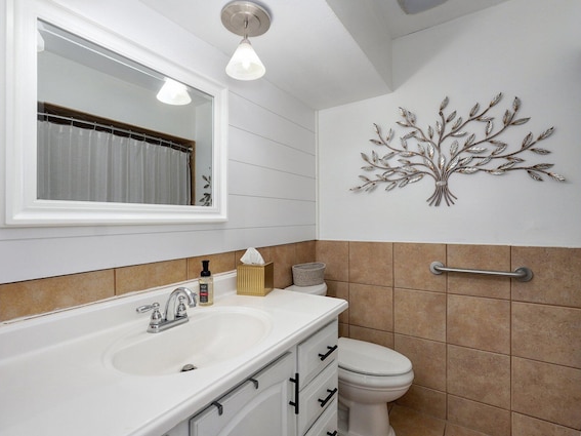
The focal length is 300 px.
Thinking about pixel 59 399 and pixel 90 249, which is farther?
pixel 90 249

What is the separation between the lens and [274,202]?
1.79 meters

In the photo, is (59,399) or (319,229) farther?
(319,229)

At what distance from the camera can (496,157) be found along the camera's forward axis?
1646 mm

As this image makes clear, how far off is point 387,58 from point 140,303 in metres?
1.90

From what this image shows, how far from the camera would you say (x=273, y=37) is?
135 centimetres

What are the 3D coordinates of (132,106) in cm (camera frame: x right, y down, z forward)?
(-59, -41, 108)

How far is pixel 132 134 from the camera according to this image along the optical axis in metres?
1.08

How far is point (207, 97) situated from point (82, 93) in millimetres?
535

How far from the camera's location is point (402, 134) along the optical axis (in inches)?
75.0

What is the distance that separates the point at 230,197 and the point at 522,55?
5.51 feet

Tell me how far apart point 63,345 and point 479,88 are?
2.20 meters

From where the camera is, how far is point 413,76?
188cm

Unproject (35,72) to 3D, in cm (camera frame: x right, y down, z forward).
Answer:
(-73, -42, 82)

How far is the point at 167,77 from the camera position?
1.19 meters

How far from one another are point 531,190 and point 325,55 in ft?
4.11

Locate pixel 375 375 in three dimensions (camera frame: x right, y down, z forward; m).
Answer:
(0.42, 0.78, 1.50)

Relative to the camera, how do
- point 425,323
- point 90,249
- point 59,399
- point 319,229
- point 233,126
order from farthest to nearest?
point 319,229 > point 425,323 > point 233,126 > point 90,249 > point 59,399

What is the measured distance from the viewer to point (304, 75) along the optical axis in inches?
67.2

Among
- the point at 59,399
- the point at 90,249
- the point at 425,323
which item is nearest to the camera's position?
the point at 59,399

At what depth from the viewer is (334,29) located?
4.29ft

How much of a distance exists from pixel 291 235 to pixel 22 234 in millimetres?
1375
